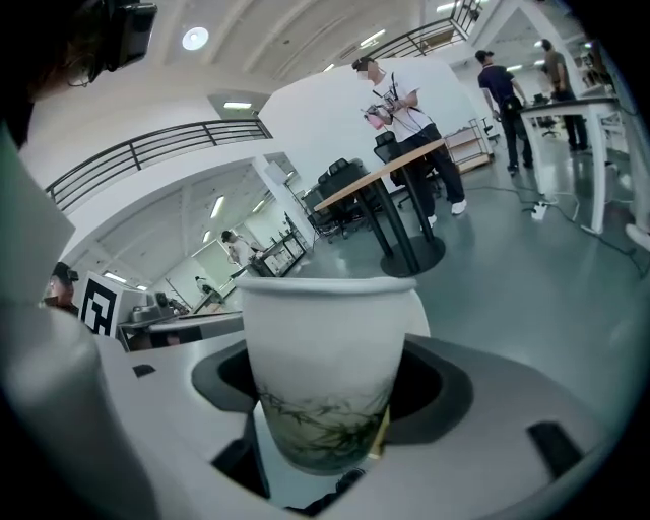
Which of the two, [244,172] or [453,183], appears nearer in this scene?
[453,183]

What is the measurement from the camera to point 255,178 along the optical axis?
4.212 meters

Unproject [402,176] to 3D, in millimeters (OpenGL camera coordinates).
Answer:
(552, 614, -979)

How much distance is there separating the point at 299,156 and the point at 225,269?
6.599 meters

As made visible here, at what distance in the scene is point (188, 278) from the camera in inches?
225.44

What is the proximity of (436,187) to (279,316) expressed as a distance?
265.5 cm

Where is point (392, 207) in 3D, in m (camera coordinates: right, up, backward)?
(0.382, 0.306, -0.835)

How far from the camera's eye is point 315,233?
3.375 meters

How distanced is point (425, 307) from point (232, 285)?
8.392 m

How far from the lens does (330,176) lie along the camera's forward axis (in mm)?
2325

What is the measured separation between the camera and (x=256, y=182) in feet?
15.020

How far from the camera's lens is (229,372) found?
0.066 meters

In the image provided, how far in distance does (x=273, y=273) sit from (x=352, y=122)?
3108 millimetres

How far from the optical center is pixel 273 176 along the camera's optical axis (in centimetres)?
231.0

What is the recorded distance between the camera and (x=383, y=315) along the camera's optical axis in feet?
0.214

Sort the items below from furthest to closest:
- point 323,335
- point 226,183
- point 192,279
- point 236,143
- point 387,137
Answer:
point 192,279, point 226,183, point 236,143, point 387,137, point 323,335

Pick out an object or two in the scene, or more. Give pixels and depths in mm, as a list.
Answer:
- white paper cup (325, 346): 62 mm

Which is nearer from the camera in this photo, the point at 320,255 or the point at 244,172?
the point at 320,255
